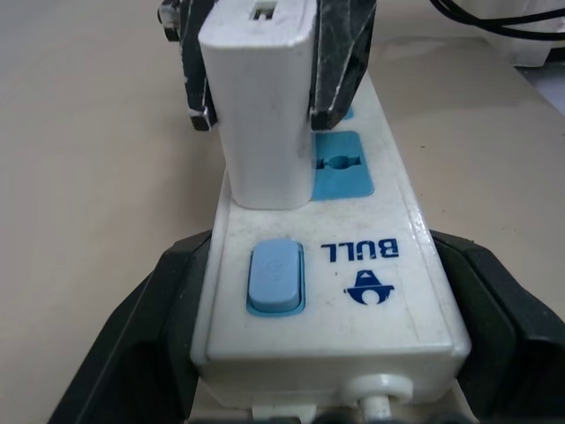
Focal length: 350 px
Work out how far the point at <272, 208> is from the camera's viewpoint.

0.093 metres

is the point at <365, 201> further away than 0.2 metres from cam

nope

Tell me how far into the scene the point at <425, 347> sits, measured from the camera.

0.066 metres

Which is nearest the camera out of the point at <379, 389> and the point at <332, 199>?

the point at <379, 389>

Compute the depth of the point at <404, 229> in camera coordinates.

0.086 metres

